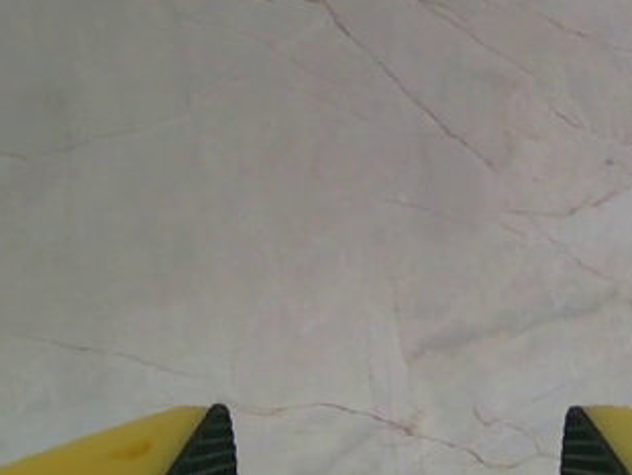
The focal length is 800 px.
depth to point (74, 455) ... 8.2 cm
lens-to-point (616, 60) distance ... 21.0 cm
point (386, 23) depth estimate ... 18.4 cm
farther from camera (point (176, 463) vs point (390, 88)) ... Point (390, 88)
